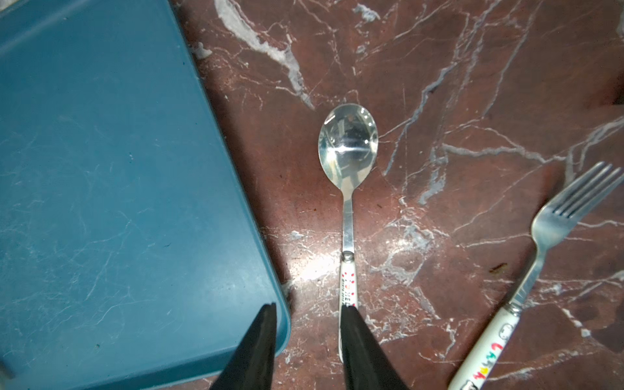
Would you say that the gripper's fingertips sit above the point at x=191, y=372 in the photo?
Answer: Yes
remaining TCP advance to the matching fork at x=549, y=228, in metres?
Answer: 0.056 m
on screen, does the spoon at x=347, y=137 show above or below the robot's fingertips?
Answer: Above
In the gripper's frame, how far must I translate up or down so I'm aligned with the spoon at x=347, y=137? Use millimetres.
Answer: Up: 59 mm
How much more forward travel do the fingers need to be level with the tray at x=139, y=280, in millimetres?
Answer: 63 mm
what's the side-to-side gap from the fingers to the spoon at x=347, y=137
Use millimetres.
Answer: Right: 22 mm
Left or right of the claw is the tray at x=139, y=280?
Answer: Left
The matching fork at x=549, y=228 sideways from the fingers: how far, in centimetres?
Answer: Right: 15.7 cm
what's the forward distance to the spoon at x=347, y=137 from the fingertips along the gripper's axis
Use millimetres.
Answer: 61 mm
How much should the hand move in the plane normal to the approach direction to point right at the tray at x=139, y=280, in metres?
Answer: Left: 0.134 m / down: 0.049 m
